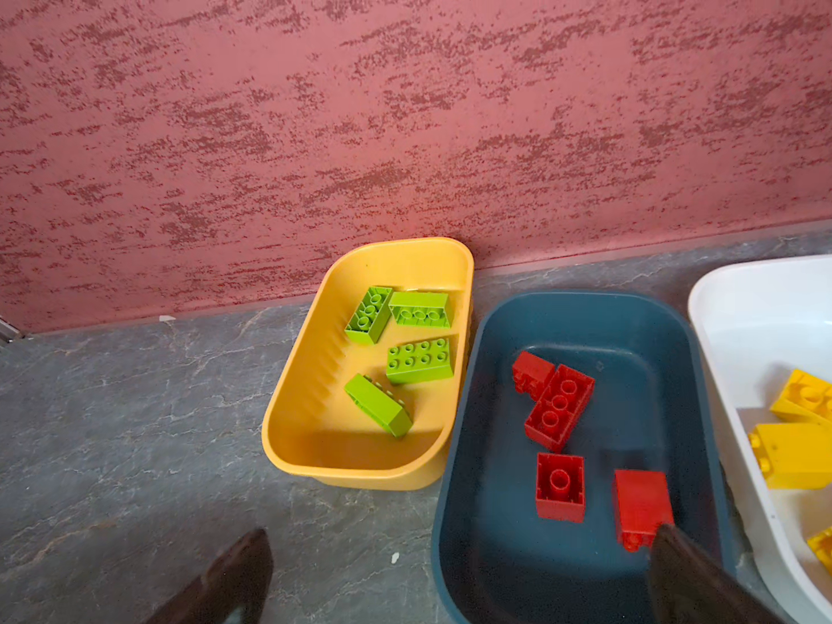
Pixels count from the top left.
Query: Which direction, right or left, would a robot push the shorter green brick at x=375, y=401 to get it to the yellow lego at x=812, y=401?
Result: Right.
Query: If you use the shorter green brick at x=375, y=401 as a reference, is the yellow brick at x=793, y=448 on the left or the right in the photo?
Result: Right.
